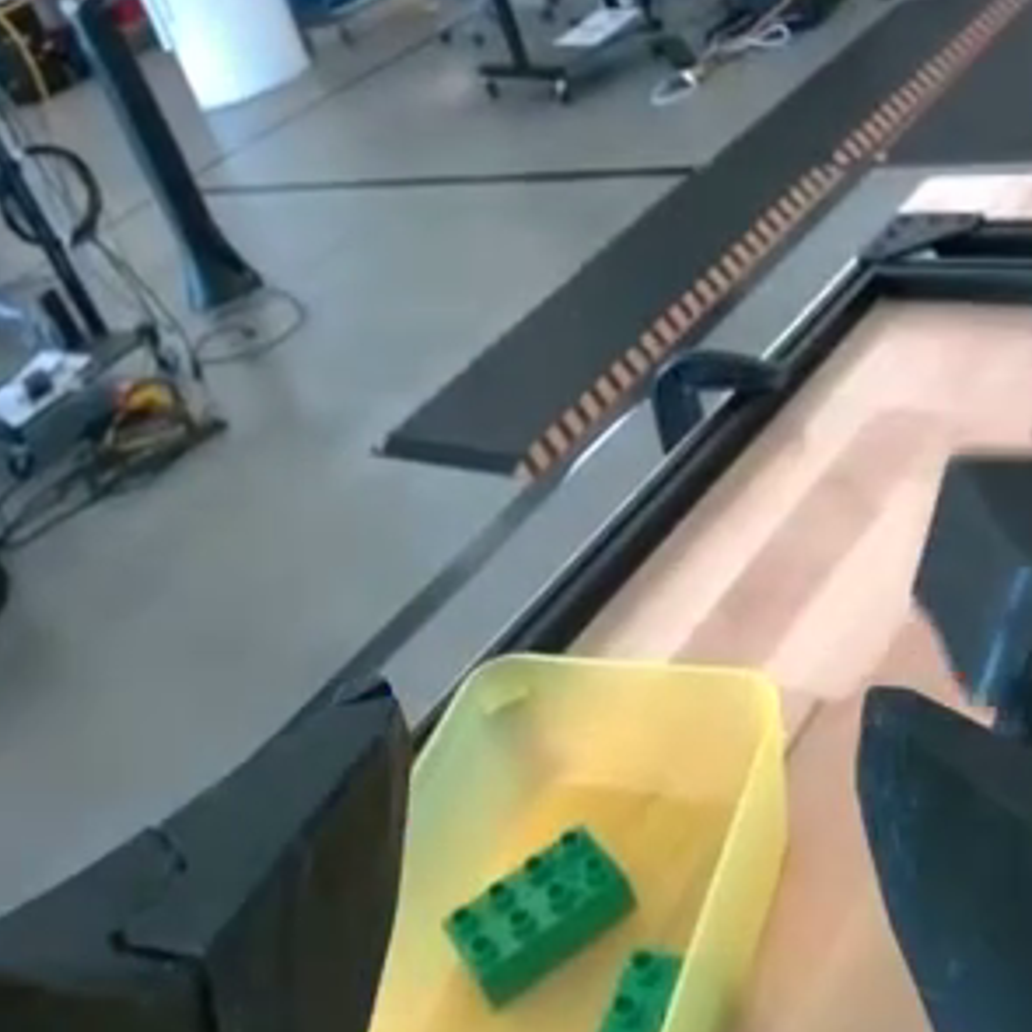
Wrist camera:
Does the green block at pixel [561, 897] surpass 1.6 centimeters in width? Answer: Yes.
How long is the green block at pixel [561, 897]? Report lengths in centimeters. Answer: 6.3
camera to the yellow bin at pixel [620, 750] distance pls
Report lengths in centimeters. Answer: 44.6
